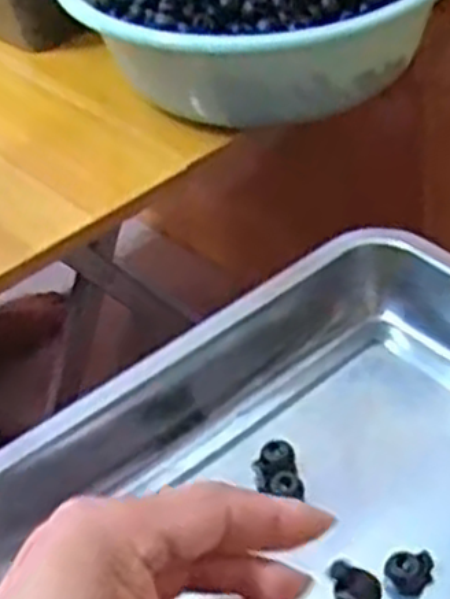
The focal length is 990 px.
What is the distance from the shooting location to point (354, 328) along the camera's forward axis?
57.1cm

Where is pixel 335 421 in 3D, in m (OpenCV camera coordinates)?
(0.059, 0.065, 0.522)

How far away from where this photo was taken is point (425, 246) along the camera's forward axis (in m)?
0.55

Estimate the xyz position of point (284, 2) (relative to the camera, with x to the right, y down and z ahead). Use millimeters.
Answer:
(44, -213, 731)

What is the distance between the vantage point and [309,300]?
0.56 meters

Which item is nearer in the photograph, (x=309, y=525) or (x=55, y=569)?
(x=55, y=569)

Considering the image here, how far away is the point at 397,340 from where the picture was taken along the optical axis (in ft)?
1.88

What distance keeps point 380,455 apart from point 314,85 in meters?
0.30

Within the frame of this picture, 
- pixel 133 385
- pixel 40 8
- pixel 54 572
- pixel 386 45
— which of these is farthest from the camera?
pixel 40 8

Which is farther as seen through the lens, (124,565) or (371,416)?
(371,416)

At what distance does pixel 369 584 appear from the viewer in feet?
1.16

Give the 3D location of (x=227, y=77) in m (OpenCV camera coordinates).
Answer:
(0.002, -0.155, 0.711)

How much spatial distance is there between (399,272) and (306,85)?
0.652 ft

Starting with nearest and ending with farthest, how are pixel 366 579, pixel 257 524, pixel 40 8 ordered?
pixel 257 524
pixel 366 579
pixel 40 8

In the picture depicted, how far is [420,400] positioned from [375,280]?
77mm

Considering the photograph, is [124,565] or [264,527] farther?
[264,527]

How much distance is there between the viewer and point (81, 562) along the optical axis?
0.27m

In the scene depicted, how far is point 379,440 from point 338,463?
0.092 ft

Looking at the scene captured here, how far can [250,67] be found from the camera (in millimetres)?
693

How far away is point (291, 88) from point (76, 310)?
1.223 feet

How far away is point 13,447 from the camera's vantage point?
0.47 m

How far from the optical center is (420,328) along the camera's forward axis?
571 millimetres

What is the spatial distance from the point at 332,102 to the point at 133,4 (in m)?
0.17
